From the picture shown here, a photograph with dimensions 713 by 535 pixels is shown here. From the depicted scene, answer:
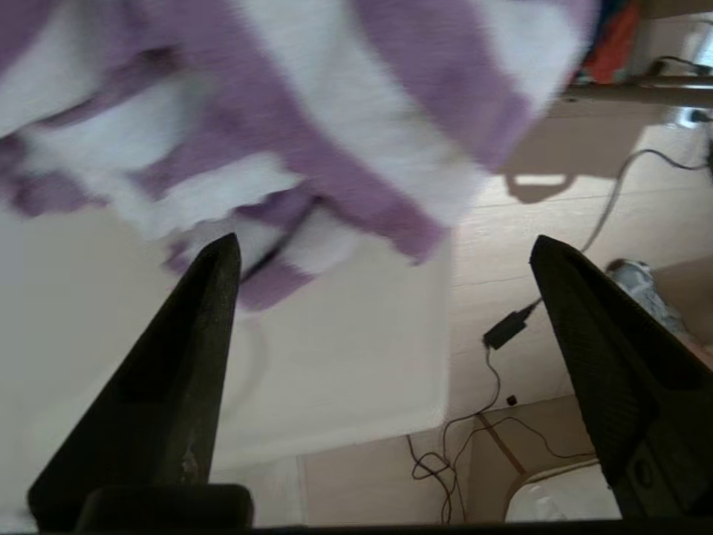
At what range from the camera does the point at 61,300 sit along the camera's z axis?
188 mm

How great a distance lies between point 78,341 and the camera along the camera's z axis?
196mm

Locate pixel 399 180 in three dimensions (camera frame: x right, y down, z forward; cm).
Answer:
(1.3, -2.6, 14.1)

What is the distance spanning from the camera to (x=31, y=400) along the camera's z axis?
0.201m

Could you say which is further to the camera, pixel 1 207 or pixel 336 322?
pixel 336 322

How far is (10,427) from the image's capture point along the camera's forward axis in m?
0.204

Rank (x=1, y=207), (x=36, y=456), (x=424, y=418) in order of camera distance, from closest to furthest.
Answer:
1. (x=1, y=207)
2. (x=36, y=456)
3. (x=424, y=418)

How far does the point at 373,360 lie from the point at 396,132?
13.3cm

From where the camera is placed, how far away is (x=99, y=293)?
0.626ft

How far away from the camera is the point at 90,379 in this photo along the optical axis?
20.4cm

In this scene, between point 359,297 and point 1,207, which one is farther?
point 359,297

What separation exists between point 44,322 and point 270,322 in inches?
3.60

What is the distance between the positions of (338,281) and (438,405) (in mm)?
98

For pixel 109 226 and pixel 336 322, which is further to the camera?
pixel 336 322

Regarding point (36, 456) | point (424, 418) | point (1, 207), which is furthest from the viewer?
point (424, 418)

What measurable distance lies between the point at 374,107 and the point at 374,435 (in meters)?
0.190

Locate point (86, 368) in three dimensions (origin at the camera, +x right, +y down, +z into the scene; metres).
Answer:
(-0.116, 0.044, 0.202)

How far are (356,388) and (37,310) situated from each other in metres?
0.145

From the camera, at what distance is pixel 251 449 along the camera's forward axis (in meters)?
0.237

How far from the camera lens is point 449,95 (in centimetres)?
13.3

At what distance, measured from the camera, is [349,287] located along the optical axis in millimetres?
216

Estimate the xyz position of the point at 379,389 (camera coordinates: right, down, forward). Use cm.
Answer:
(1.3, 6.3, 24.1)
